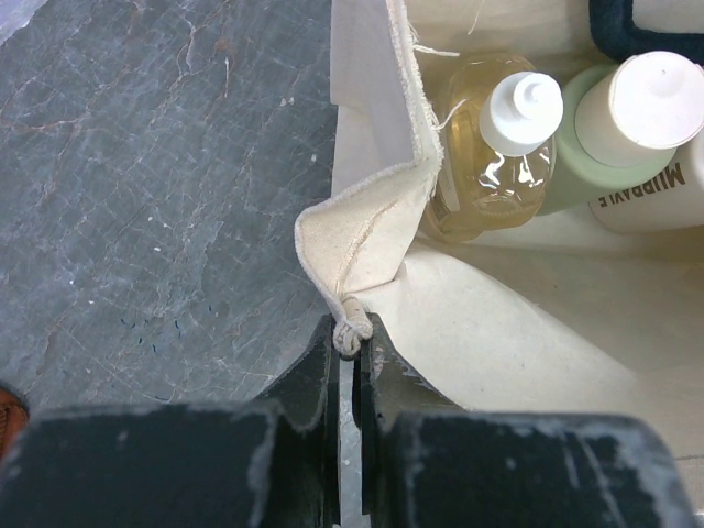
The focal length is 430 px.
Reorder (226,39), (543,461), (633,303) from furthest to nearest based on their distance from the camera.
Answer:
(226,39)
(633,303)
(543,461)

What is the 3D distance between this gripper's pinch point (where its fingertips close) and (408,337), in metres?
0.03

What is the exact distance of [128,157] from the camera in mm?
360

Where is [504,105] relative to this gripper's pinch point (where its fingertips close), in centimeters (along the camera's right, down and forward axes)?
(6.1, -8.2, 2.2)

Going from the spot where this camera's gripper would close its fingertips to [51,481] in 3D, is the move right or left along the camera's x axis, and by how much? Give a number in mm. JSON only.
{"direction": "left", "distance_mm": 19}

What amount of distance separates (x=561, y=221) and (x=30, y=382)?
0.46 metres

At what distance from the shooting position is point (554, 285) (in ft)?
0.98

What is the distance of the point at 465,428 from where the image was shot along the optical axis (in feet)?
0.11

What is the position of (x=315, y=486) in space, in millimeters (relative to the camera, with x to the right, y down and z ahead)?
(-6, 30, 57)

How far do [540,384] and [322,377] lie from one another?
5.14 inches

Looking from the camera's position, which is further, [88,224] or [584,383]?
[88,224]

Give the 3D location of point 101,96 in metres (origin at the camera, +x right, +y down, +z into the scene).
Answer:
(-0.219, -0.142, 0.362)

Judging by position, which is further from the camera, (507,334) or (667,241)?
(667,241)

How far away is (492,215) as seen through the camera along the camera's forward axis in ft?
0.67

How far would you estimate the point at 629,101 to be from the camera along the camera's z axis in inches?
7.64

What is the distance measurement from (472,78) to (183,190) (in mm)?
258

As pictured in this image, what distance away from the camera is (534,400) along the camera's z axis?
0.18m

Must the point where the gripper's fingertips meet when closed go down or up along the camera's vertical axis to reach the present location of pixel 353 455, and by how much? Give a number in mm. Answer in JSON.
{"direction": "down", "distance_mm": 27}

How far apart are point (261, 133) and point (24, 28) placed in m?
0.23

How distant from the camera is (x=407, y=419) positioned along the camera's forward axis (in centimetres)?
3.4

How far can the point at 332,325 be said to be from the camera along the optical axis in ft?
0.41

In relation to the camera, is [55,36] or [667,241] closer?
[667,241]

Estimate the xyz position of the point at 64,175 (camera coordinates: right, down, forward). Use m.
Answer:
(-0.251, -0.075, 0.362)

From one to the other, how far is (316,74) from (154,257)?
20.5cm

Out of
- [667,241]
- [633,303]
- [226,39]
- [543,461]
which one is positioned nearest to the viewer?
[543,461]

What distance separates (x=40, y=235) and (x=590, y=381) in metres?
0.42

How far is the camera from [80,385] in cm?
36.0
